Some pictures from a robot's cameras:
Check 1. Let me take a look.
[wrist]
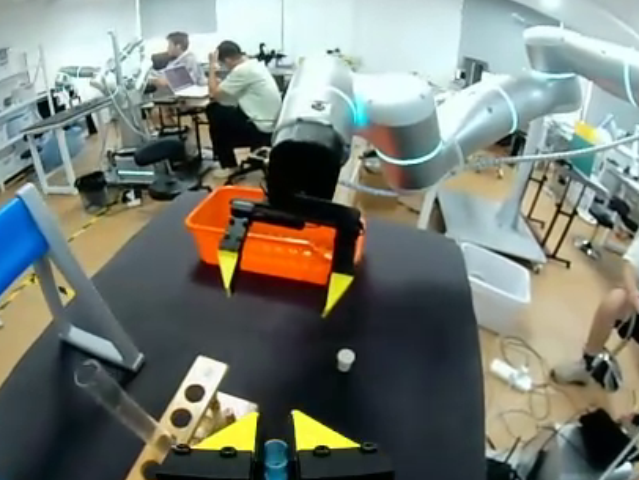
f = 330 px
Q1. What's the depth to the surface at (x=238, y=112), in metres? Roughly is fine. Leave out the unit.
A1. 2.2

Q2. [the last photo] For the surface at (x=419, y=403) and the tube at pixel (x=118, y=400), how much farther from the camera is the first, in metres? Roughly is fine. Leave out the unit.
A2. 0.2

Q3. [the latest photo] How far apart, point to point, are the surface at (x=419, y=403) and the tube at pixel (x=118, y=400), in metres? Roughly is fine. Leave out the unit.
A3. 0.4

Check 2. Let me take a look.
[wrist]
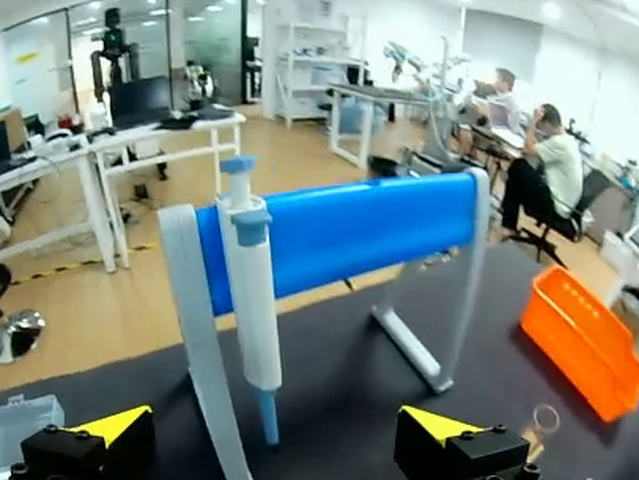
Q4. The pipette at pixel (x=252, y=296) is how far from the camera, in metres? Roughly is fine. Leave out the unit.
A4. 0.2

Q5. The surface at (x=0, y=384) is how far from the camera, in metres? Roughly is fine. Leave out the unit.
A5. 0.9

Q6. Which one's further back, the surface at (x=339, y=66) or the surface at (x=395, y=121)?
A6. surface at (x=395, y=121)

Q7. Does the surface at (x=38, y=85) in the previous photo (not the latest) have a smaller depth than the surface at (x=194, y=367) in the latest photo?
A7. no

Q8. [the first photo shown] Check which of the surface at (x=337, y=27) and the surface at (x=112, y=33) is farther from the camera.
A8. surface at (x=337, y=27)

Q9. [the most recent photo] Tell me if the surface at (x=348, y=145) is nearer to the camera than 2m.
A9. no

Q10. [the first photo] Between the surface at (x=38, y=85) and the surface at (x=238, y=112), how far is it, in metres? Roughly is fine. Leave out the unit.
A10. 3.7

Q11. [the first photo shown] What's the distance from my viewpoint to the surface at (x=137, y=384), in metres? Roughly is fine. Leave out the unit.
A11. 0.4

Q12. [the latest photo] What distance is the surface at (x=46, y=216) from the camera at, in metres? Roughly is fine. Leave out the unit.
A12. 2.1

